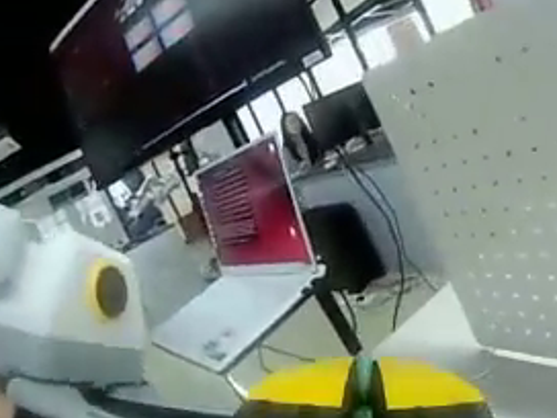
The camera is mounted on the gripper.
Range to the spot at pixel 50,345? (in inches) 5.6 in, roughly.
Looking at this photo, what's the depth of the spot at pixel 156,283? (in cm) About 419.3 cm from the camera.
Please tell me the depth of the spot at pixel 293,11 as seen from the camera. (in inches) Its depth is about 22.1 in.
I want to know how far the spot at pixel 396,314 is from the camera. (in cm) Somewhere near 228.7 cm.
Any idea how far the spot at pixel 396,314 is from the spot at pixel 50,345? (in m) About 2.326 m, straight-line.
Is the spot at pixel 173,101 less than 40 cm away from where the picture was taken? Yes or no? No.
